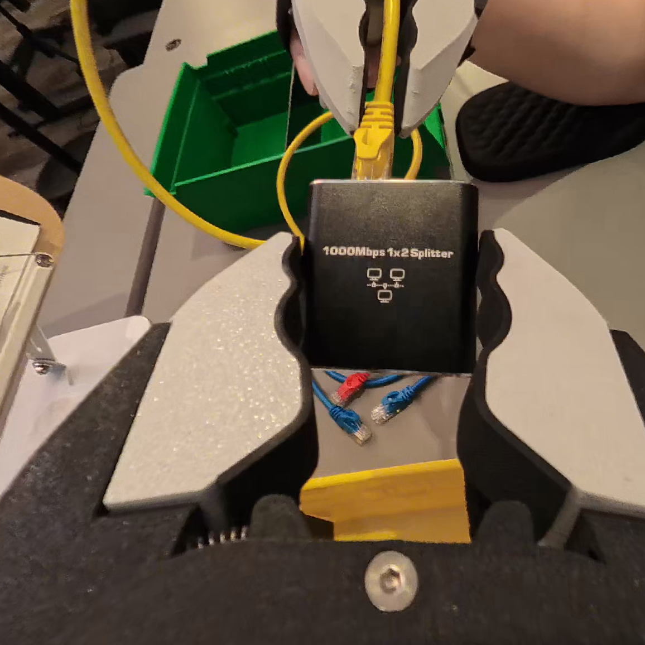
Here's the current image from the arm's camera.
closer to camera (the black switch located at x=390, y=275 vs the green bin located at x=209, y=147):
The black switch
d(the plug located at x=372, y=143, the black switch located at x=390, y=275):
4.6 centimeters
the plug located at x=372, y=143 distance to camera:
13.8 centimeters
